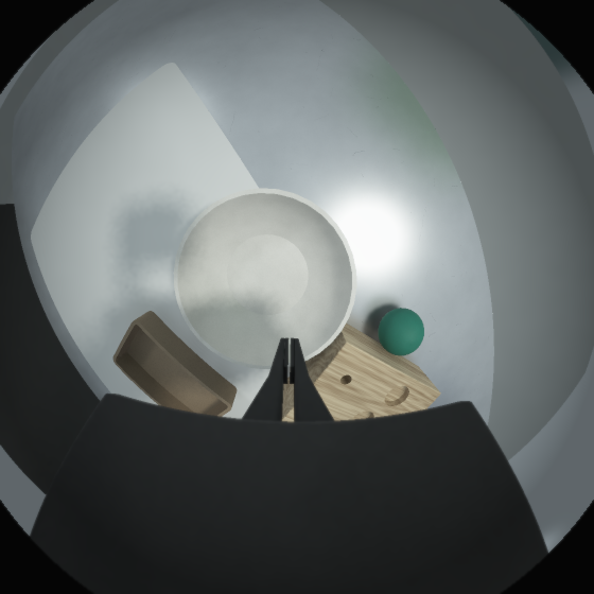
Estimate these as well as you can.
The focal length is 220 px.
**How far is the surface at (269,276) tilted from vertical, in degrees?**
~90 degrees

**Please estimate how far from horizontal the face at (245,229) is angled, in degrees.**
~41 degrees

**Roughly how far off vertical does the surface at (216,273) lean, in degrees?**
~50 degrees

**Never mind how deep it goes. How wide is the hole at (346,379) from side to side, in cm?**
~0.8 cm

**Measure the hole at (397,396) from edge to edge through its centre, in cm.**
~2.2 cm

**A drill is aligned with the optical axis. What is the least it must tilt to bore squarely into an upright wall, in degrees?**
~74 degrees

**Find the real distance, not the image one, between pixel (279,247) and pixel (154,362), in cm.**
~17.2 cm

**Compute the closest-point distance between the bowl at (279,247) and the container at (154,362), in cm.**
~4.5 cm

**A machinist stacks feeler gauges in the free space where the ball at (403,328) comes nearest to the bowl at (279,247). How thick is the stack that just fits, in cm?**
~4.1 cm

